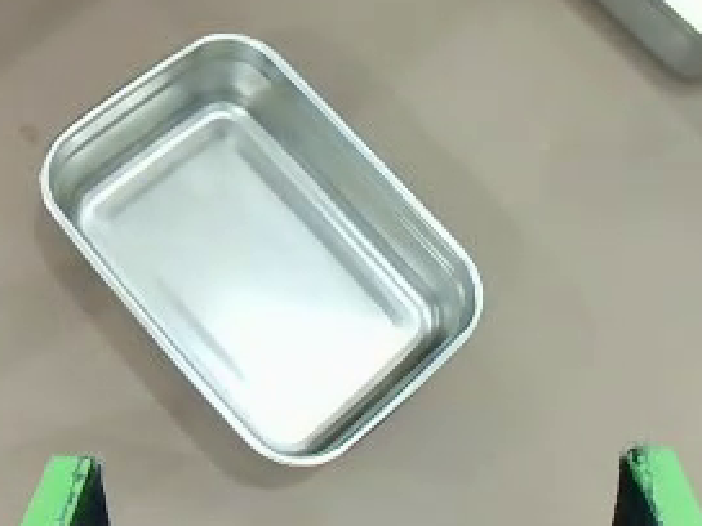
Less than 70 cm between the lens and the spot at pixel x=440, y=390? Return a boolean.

true

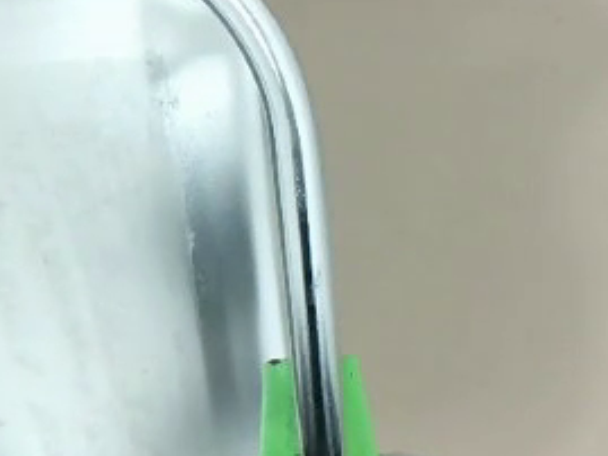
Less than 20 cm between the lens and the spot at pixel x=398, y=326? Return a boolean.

false

